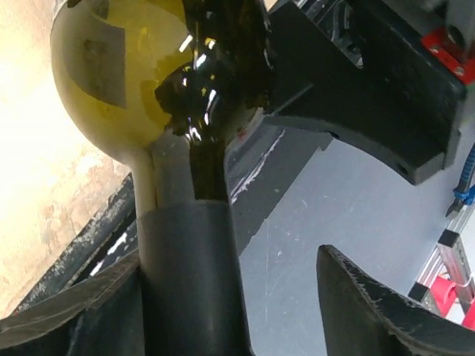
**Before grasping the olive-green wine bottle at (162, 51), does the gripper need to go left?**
yes

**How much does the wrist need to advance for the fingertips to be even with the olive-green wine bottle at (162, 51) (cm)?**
1.7

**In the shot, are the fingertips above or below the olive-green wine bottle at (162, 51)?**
below

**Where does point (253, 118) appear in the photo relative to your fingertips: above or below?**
above

